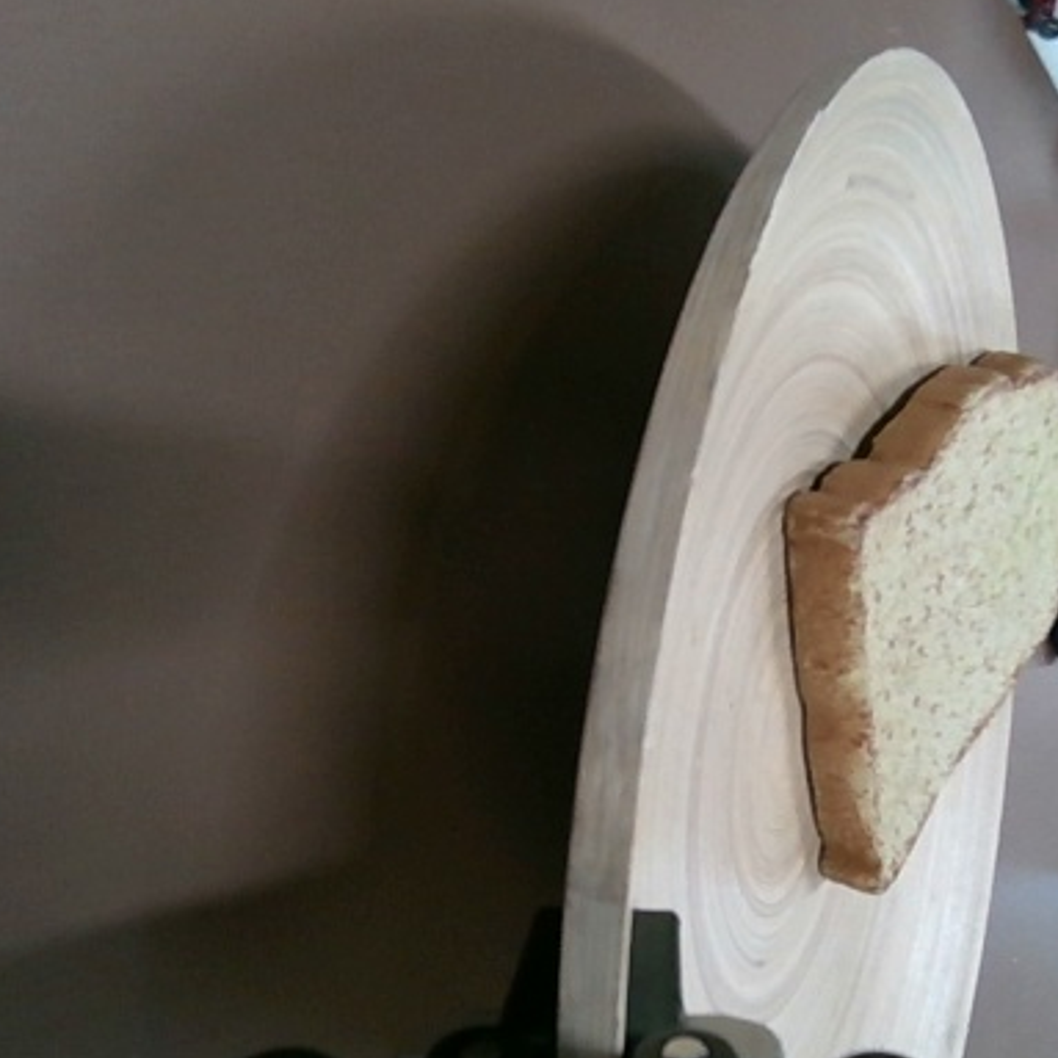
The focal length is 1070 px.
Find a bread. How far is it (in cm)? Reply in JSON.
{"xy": [940, 600], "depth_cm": 27.1}
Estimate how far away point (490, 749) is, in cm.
21.0
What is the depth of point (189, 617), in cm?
15.4
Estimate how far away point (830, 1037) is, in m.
0.283
